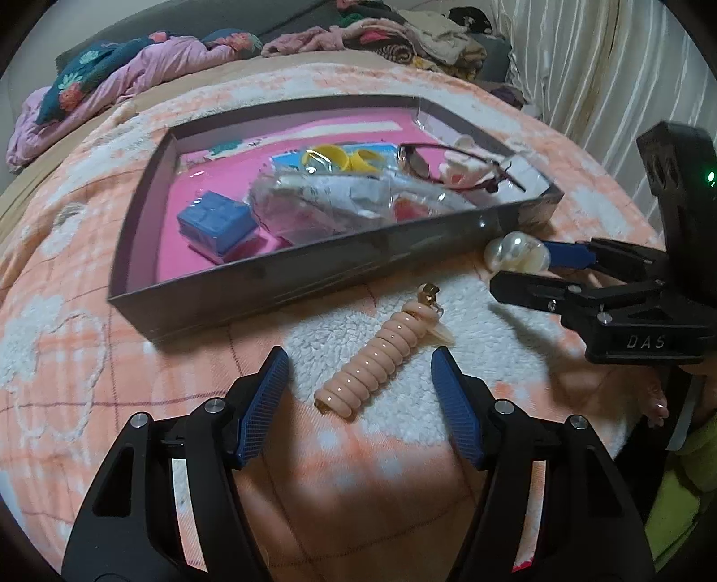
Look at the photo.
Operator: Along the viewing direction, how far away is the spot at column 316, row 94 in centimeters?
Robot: about 38.4 cm
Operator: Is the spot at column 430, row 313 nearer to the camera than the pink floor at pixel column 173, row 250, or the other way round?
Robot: the spot at column 430, row 313
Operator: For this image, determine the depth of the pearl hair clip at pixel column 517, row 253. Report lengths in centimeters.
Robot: about 14.0 cm
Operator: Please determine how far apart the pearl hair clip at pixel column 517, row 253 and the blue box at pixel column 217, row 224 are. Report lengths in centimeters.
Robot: about 16.7 cm
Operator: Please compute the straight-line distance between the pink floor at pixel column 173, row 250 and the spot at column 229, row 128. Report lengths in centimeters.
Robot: about 16.8 cm
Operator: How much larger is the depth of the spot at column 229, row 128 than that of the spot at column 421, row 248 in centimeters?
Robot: about 9.2 cm
